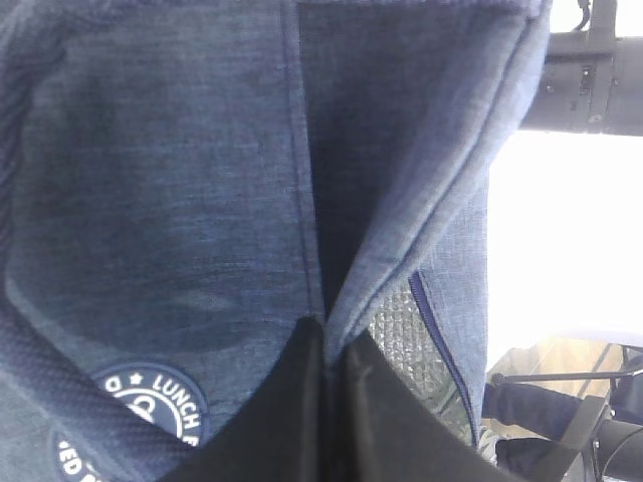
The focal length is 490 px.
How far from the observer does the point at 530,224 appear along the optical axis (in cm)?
57.3

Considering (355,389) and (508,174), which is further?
(508,174)

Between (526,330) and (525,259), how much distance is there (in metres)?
0.083

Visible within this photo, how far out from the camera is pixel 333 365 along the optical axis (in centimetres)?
10.3

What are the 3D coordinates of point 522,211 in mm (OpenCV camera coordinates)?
(226, -15, 557)

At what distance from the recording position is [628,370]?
5.700 feet

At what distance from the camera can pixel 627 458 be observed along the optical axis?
0.625m

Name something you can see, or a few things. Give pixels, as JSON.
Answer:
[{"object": "round white logo", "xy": [150, 402]}]

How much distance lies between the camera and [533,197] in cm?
57.3

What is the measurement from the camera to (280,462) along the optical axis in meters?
0.064

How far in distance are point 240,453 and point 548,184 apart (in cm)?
60.6

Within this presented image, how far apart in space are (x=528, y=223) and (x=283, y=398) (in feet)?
1.787

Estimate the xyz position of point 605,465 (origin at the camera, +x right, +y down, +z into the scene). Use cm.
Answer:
(36.1, 30.7, 63.3)

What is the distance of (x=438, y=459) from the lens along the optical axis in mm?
65

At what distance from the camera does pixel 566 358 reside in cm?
228.8

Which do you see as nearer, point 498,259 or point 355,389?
point 355,389
